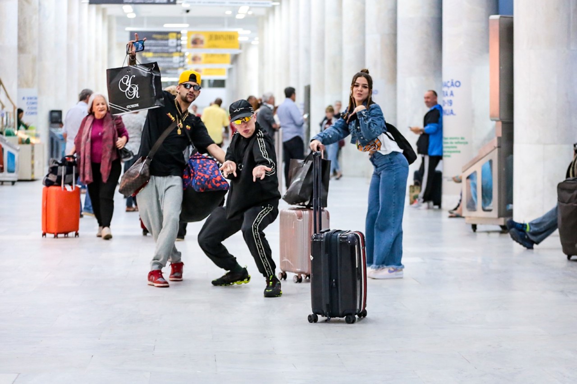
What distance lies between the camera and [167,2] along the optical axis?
966 inches

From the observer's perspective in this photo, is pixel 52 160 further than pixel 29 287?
Yes

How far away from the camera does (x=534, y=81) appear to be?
1039 cm

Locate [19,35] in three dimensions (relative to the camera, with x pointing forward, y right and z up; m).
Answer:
(27.62, -7.86, 4.57)

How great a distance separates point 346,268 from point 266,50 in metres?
43.5

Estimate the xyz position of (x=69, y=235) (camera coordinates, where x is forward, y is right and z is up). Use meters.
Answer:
(10.96, -2.54, -0.51)

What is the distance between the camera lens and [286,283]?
300 inches

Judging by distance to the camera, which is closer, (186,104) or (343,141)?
(186,104)

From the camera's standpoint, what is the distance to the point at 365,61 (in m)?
21.5

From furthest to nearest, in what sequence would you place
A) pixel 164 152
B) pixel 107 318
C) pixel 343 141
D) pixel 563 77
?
pixel 343 141
pixel 563 77
pixel 164 152
pixel 107 318

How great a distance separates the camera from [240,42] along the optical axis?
65.2 m

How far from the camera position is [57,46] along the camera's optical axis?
3231 cm

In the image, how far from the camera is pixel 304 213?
294 inches

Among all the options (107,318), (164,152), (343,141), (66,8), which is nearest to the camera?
(107,318)

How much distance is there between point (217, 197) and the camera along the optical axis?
7.39m

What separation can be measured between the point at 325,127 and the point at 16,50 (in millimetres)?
8006

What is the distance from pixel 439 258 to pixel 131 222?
190 inches

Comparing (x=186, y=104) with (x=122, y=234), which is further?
(x=122, y=234)

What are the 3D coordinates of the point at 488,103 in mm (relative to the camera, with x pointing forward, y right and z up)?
(14336, 3039, 1347)

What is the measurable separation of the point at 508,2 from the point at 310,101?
15682mm

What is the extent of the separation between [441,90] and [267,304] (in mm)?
11648

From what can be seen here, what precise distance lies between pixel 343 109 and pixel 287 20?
47.7 ft

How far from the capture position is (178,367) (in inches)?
187
